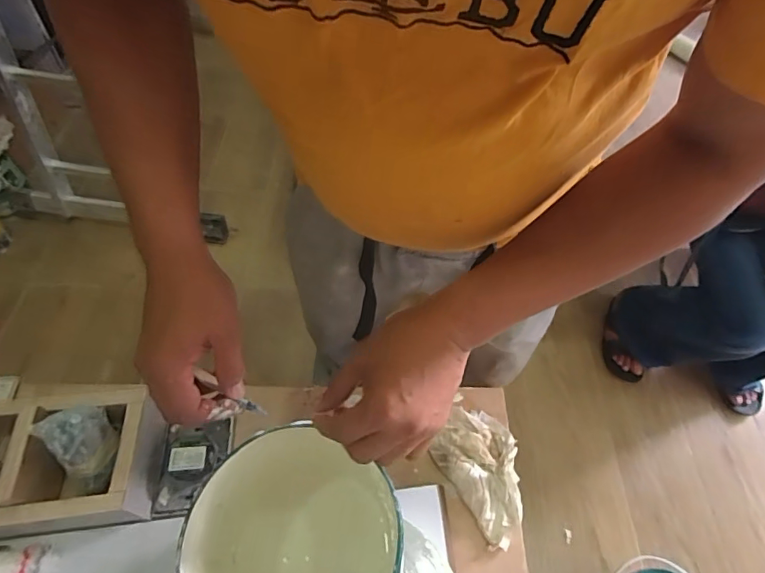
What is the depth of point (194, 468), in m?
0.585
